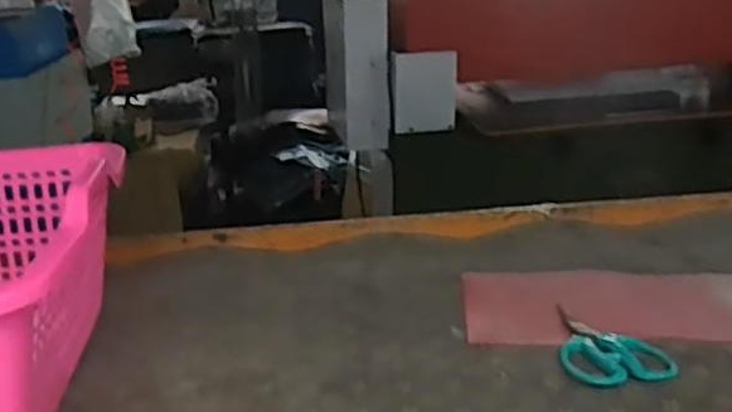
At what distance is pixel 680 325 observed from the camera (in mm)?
786

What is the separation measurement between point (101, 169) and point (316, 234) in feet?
1.276

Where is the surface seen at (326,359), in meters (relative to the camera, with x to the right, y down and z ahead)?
(-0.036, 0.138, 0.748)

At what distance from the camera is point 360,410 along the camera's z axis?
26.50 inches

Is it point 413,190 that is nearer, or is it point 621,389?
point 621,389

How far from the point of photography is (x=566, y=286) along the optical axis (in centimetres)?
86.2

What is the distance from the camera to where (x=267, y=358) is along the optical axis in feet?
2.461

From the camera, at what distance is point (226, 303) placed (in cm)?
87.4

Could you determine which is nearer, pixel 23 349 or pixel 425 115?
pixel 23 349

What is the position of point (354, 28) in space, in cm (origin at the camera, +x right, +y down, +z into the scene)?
(-3.9, -58.1, 271.7)

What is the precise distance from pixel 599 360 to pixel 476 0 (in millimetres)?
2205

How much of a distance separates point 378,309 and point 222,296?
0.570ft

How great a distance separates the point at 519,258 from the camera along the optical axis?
0.966m

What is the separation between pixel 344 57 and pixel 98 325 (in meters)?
2.053

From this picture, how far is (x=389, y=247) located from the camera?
0.985 metres

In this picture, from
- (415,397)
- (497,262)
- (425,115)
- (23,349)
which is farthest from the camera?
(425,115)

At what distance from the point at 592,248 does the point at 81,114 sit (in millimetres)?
2203

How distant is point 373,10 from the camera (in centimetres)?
267.5

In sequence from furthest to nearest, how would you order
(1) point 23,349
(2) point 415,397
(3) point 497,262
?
(3) point 497,262 > (2) point 415,397 > (1) point 23,349

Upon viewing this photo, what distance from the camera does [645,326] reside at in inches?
30.99

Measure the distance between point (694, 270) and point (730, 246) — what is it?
7.9 cm

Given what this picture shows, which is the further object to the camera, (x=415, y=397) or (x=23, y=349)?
(x=415, y=397)

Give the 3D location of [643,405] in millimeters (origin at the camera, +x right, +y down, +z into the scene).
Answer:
(213, 154, 671)
